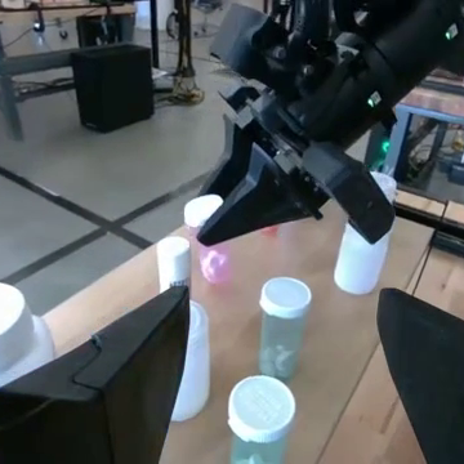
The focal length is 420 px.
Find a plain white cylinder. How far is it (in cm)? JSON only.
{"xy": [195, 384], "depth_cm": 20.7}
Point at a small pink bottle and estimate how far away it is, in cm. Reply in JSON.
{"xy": [213, 255], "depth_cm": 32.7}
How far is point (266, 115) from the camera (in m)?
0.26
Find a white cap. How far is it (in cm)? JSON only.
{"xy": [261, 398], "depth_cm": 16.7}
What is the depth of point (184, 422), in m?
0.22
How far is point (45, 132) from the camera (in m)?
3.24
